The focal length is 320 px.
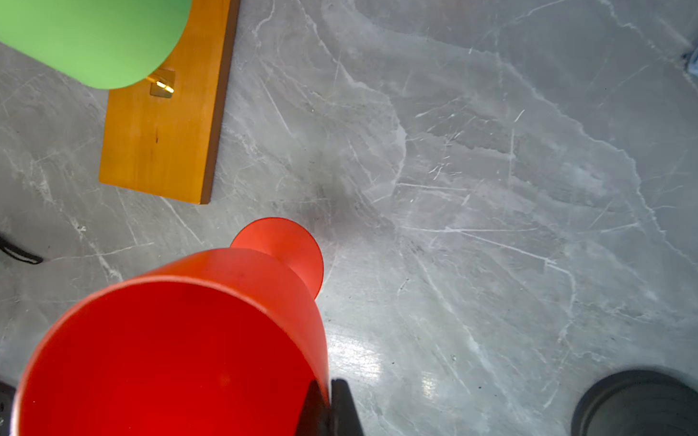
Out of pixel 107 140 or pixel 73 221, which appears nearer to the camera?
pixel 107 140

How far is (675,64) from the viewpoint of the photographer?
0.286 m

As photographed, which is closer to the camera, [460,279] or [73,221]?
[460,279]

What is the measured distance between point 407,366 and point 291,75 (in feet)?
0.967

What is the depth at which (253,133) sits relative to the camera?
1.069ft

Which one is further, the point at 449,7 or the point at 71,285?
the point at 71,285

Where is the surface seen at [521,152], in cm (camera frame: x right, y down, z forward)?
(15.5, -5.6, 30.2)

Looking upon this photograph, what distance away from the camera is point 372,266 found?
0.322m

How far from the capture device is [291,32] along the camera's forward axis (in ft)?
1.037

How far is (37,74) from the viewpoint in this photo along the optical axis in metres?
0.348

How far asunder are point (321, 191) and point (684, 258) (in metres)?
0.320

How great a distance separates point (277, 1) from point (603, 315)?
412 millimetres

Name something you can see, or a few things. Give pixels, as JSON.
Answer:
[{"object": "red wine glass", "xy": [177, 382]}]

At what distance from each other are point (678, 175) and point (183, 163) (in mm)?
446

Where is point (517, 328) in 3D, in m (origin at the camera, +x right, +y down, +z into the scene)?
(0.155, 0.095, 0.311)

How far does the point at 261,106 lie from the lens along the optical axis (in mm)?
323

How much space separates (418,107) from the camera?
0.308 meters

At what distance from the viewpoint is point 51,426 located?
0.277 feet
